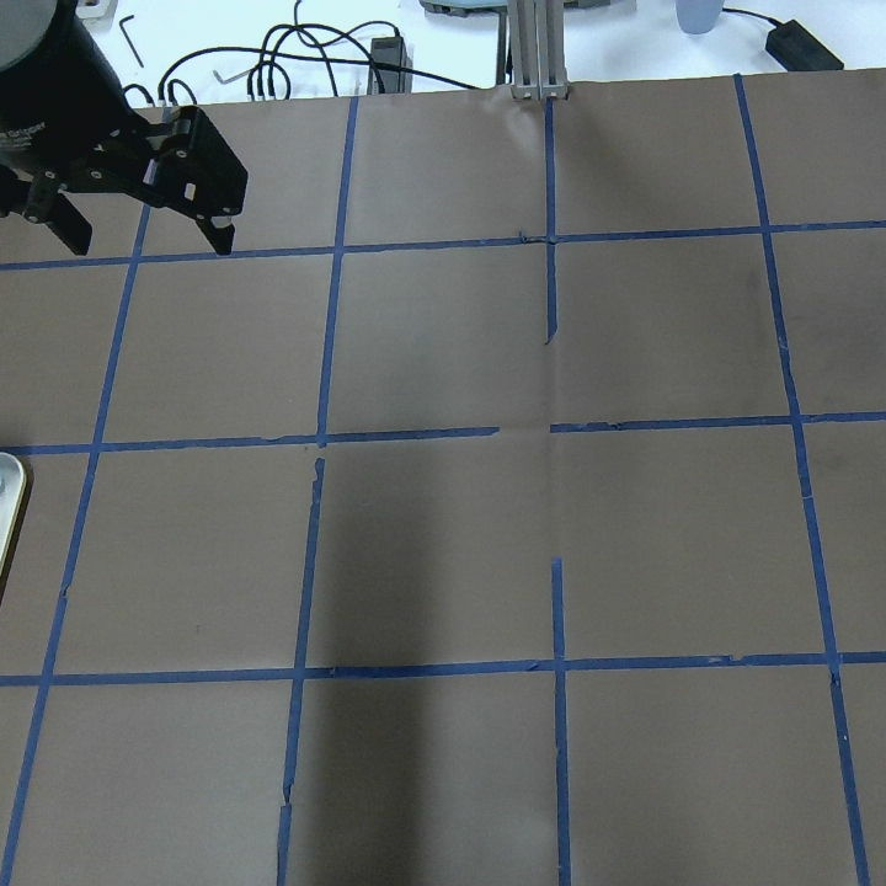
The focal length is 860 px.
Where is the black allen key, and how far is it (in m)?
(122, 21), 1.289 m
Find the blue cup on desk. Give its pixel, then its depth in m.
(694, 16), 1.183 m
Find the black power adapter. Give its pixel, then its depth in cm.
(788, 42), 116.2 cm
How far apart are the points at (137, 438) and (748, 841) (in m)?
0.710
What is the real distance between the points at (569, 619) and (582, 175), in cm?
53.0
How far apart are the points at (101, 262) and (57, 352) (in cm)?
12.4
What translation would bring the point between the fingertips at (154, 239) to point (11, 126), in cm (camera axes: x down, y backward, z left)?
-1.7, 14.7, 0.0
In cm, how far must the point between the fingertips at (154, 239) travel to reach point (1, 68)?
17.4
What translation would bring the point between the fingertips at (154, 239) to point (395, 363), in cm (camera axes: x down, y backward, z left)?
4.2, -39.0, -8.8
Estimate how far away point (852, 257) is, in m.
0.948
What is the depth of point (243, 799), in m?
0.750
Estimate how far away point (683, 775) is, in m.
0.741
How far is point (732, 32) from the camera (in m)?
1.208
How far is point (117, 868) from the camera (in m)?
0.737
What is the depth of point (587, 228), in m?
0.986
